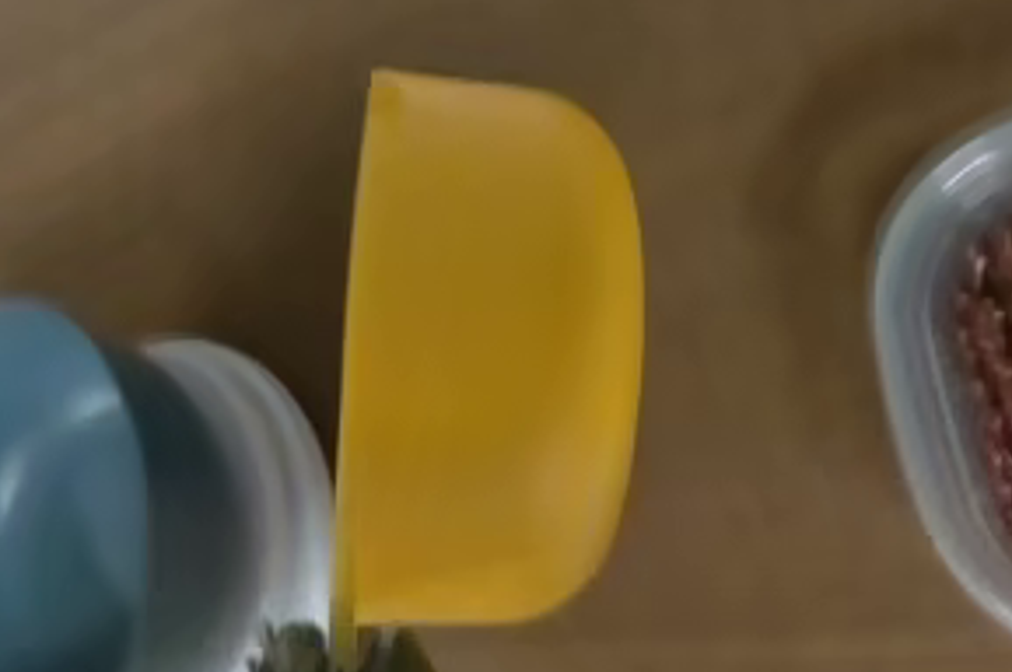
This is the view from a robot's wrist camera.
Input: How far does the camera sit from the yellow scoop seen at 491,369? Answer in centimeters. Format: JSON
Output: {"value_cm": 9.5}
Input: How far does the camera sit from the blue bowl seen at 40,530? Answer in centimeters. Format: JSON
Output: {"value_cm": 43.8}
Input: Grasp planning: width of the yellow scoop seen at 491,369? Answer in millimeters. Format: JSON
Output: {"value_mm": 26}
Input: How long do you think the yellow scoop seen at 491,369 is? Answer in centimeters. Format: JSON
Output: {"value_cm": 4.8}
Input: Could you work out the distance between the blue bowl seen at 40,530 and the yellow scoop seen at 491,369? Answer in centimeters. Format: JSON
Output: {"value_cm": 38.0}
